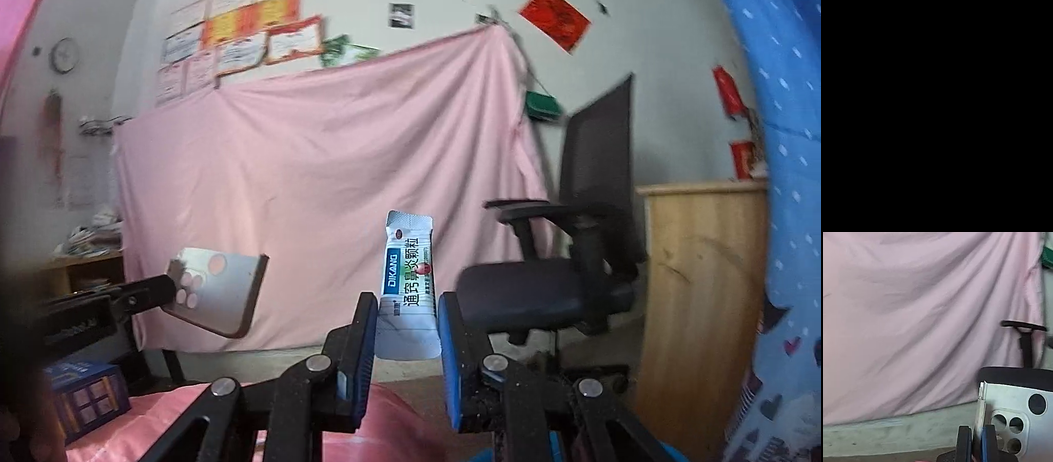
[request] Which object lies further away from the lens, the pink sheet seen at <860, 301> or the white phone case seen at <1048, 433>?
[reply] pink sheet
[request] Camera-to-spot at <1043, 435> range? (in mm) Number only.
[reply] 125
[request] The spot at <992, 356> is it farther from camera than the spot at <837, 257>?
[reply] Yes
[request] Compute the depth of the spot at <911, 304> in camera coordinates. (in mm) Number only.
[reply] 1098
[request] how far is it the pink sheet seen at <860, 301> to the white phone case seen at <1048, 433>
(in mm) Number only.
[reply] 1040
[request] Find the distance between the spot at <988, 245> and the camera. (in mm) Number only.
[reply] 1125
